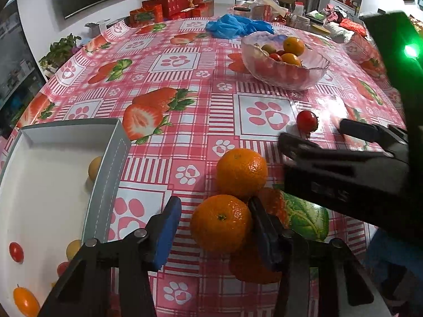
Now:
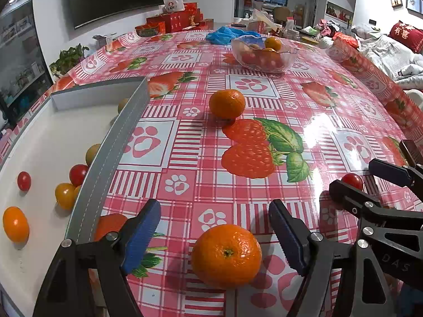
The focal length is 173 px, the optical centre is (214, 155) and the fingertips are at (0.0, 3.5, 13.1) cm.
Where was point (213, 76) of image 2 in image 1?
[216, 97]
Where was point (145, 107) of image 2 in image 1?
[125, 160]
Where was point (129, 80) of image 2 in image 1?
[100, 119]
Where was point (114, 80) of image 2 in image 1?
[82, 119]
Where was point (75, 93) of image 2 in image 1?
[45, 129]
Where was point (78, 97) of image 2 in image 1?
[51, 133]
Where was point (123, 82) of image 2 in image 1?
[93, 122]
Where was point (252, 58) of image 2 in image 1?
[269, 69]
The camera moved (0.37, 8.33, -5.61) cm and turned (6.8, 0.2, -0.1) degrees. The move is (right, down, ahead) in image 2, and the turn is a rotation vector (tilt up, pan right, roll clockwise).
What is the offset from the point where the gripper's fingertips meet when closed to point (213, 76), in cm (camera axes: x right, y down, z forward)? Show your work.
Same point in image 1: (216, 97)
Lens distortion: too large to triangulate
Estimated depth: about 25.9 cm
Right of the camera: about -0.2 cm
Down from the camera: about -12.9 cm
From the fingertips = (right, down, depth) - fingertips = (-0.2, -12.9, 25.9) - (0.0, 3.5, 13.1) = (-0.2, -16.4, 12.8) cm
Between the fingers? no
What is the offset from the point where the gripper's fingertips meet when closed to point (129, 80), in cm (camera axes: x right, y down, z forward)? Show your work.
Same point in image 1: (100, 119)
Lens distortion: too large to triangulate
Estimated depth: about 19.0 cm
Right of the camera: about -11.0 cm
Down from the camera: about -9.9 cm
From the fingertips = (right, down, depth) - fingertips = (-11.0, -9.9, 19.0) - (0.0, 3.5, 13.1) = (-11.0, -13.4, 5.9) cm
Between the fingers? no
